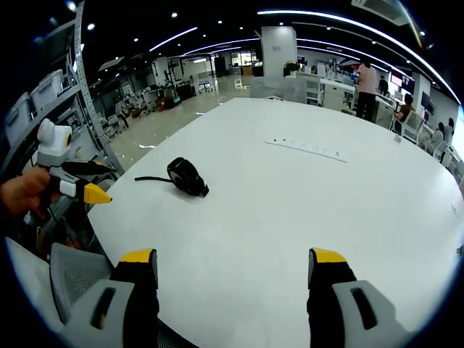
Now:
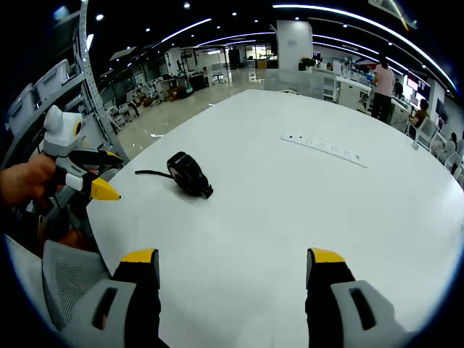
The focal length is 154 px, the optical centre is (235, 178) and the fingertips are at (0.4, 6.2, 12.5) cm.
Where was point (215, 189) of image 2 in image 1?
[211, 190]
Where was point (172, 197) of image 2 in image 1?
[172, 200]
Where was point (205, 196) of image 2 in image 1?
[202, 194]
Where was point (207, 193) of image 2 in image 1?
[204, 192]
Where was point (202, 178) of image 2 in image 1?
[199, 179]
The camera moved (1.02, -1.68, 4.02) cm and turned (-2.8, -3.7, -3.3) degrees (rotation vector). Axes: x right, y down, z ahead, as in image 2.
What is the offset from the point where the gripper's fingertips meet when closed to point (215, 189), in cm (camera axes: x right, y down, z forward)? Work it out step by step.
Same point in image 1: (211, 190)
Lens distortion: small
Without the rotation = (211, 190) rotated by (2.8, 3.7, 3.3) degrees = (221, 181)
Disparity in y = 181 - 189 = -8 px, too small to triangulate
Estimated depth ≈ 33.5 cm
Right of the camera = (x - centre x) × depth / focal length = (215 - 235) × 33.5 / 154 = -4.4 cm
Down from the camera = (y - centre y) × depth / focal length = (189 - 178) × 33.5 / 154 = 2.4 cm
Offset = (right, down, depth) - fingertips = (-4.4, 2.4, 33.5) - (0.4, 6.2, 12.5) = (-4.8, -3.8, 21.0) cm
If I closed now, would that point be between the fingertips? no
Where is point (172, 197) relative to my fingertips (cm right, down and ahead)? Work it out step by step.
Same point in image 1: (172, 200)
Lens distortion: small
Without the rotation = (172, 200) rotated by (2.8, 3.7, 3.3) degrees = (183, 189)
Disparity in x = 183 - 172 = 11 px
Pixels from centre = 183 - 235 = -52 px
Depth = (focal length × move right - pixels from centre × move ahead) / disparity = (154 × 1.02 - (-52) × 4.02) / 11 = (157.08 - (-209.04)) / 11 = 366.12 / 11 = 33.3 cm
Right of the camera ≈ -14.7 cm
Down from the camera ≈ 4.5 cm
Offset = (right, down, depth) - fingertips = (-14.7, 4.5, 33.3) - (0.4, 6.2, 12.5) = (-15.1, -1.7, 20.8) cm
If I closed now, would that point be between the fingertips? no
